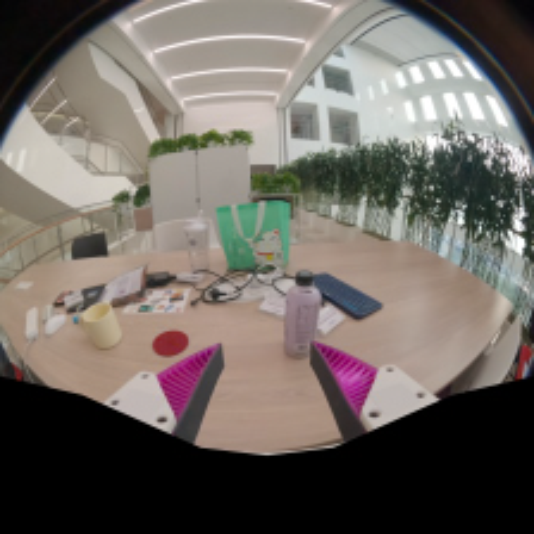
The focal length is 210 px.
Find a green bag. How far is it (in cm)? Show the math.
Location: (249, 237)
Opposite edges: (223, 238), (290, 232)
Size in the image = √((290 - 223)² + (238 - 232)²) = 67 px
True size ≈ 25.5 cm
Distance = focal length · true size / size in the image = 210 · 25.5 / 67 = 79.9 cm
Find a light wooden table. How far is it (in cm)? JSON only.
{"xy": [406, 299], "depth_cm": 56.3}
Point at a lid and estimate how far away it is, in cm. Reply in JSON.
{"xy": [303, 277], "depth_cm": 35.5}
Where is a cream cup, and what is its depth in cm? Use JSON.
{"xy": [101, 325], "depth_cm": 33.9}
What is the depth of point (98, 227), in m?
3.399
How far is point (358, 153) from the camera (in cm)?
282.5
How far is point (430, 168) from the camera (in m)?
1.703
